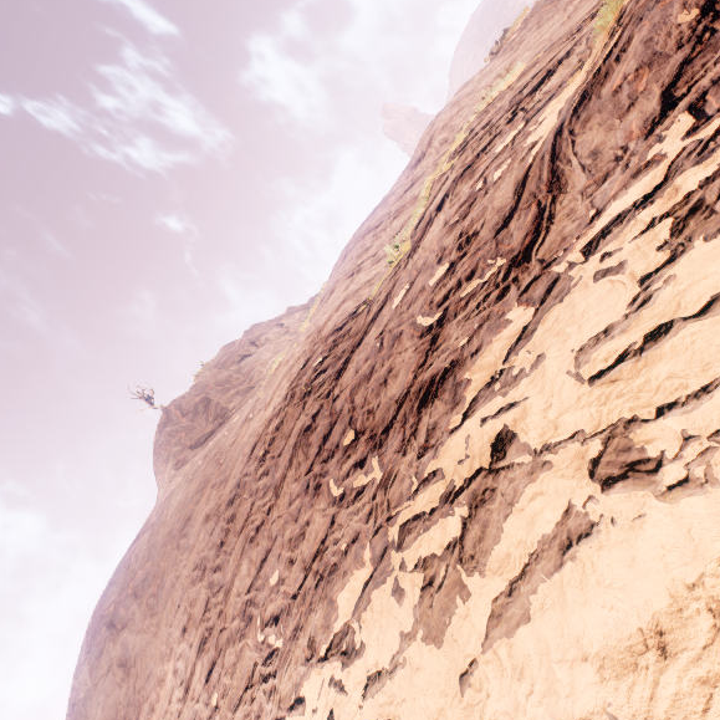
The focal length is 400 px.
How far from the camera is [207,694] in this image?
8.07 metres

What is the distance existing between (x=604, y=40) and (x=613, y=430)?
464 cm

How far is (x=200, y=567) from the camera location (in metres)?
11.8

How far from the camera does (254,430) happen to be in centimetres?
1233

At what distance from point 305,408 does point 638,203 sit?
291 inches

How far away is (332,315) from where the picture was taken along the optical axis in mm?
11620

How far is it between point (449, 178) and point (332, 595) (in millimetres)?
7602

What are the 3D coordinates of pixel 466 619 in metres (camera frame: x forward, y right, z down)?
(2.42, 0.65, 1.59)

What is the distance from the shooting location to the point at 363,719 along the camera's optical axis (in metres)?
2.95

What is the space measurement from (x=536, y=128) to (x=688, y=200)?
13.5 feet

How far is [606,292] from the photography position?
2.82m

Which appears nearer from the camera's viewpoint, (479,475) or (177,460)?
(479,475)

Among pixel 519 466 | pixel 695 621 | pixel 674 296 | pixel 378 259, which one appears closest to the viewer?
pixel 695 621

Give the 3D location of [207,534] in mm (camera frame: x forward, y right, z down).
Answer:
(12442, -4929, 5588)

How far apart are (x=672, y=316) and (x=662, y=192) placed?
4.14 ft

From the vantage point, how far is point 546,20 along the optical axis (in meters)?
13.0

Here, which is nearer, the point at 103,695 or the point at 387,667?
the point at 387,667

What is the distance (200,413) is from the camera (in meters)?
30.0

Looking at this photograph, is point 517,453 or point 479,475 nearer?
point 517,453

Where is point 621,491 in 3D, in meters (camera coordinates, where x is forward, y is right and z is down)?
(1.86, 1.19, 0.60)

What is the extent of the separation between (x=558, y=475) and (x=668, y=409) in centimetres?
66

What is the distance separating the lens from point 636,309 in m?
2.44

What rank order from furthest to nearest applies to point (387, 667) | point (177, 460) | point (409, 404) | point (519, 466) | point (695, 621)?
1. point (177, 460)
2. point (409, 404)
3. point (387, 667)
4. point (519, 466)
5. point (695, 621)
